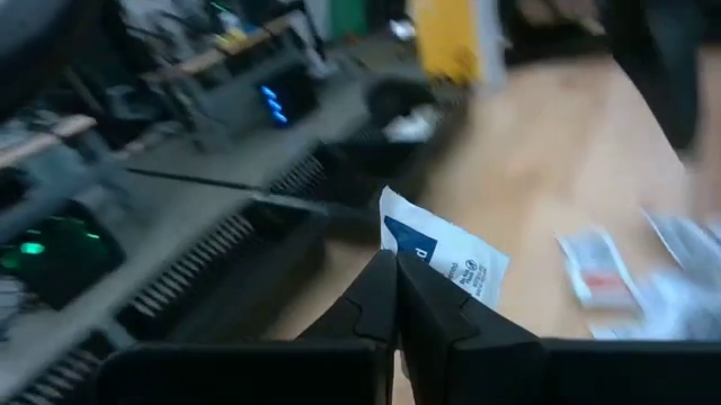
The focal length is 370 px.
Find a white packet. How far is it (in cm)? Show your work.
Position in the image: (417, 232)
Endpoints: (381, 215), (501, 282)
Size in the image = √((501 - 381)² + (282 - 215)²) = 137 px
Real size ≈ 4.1 cm
Distance = focal length × real size / size in the image = 370 × 4.1 / 137 = 11.1 cm
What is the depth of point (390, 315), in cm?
6.8
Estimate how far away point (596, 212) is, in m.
0.27
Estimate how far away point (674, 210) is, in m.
0.25
